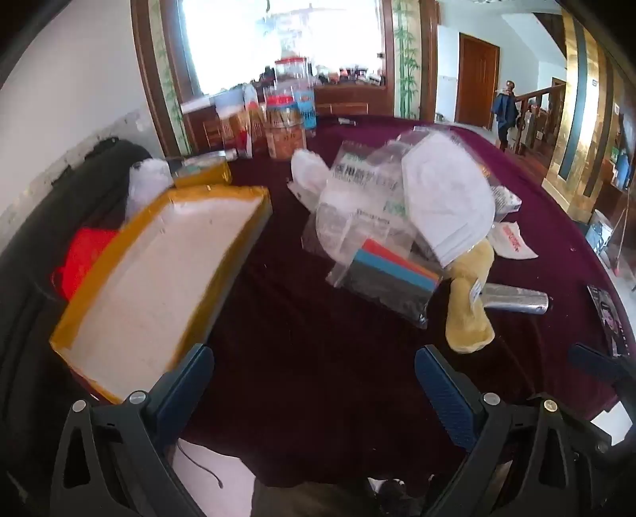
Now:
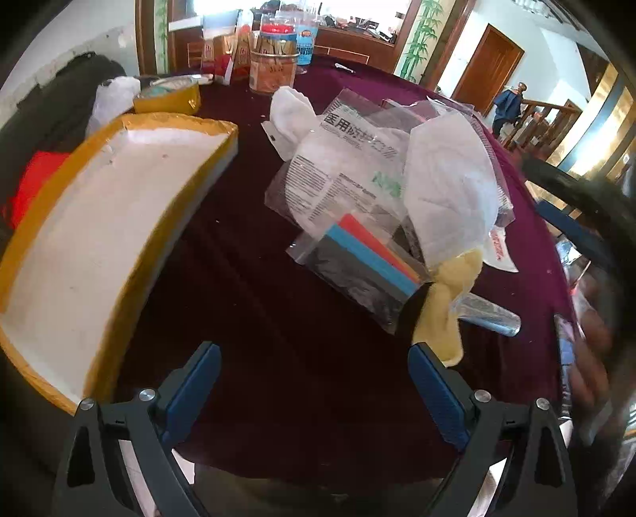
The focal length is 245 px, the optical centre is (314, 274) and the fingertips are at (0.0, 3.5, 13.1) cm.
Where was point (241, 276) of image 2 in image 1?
[291, 303]
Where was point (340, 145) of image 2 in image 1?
[351, 188]
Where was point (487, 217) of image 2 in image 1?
[485, 212]
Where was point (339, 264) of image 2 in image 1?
[369, 280]
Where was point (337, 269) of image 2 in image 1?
[367, 284]
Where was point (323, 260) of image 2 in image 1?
[355, 280]
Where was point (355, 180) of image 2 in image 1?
[370, 212]
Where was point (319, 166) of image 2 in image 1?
[339, 208]
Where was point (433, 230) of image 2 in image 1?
[440, 234]
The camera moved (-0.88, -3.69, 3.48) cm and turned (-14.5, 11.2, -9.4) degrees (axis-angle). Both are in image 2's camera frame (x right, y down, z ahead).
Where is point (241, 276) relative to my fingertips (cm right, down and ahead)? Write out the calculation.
Match in image 1: (291, 303)
Lens distortion: small
With the camera's turn undone = (291, 303) rotated by (14.5, -11.2, 9.4) degrees = (241, 232)
Parallax in y = 232 − 276 = -44 px
Pixels from centre = 232 − 274 = -42 px
Depth = (focal length × move down − pixels from centre × move ahead) ÷ parallax = (245 × (-3.69) − (-42) × 3.48) ÷ (-44) = (-904.05 − (-146.16)) ÷ (-44) = -757.89 ÷ (-44) = 17.2 cm
Right of the camera = (x − centre x) × depth ÷ focal length = (241 − 314) × 17.2 ÷ 245 = -5.1 cm
Down from the camera = (y − centre y) × depth ÷ focal length = (276 − 274) × 17.2 ÷ 245 = 0.1 cm
Offset = (right, down, depth) − fingertips = (-5.1, 0.1, 17.2) − (0.0, 3.5, 13.1) = (-5.1, -3.4, 4.1) cm
Would closing now pinch that exact spot? no
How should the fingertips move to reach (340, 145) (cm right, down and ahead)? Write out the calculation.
Match in image 1: (351, 188)
Lens distortion: too large to triangulate
Depth ≈ 17.8 cm
Right of the camera ≈ 2.1 cm
Down from the camera ≈ -10.4 cm
Offset = (right, down, depth) − fingertips = (2.1, -10.4, 17.8) − (0.0, 3.5, 13.1) = (2.1, -13.9, 4.7) cm
Would closing now pinch that exact spot? no
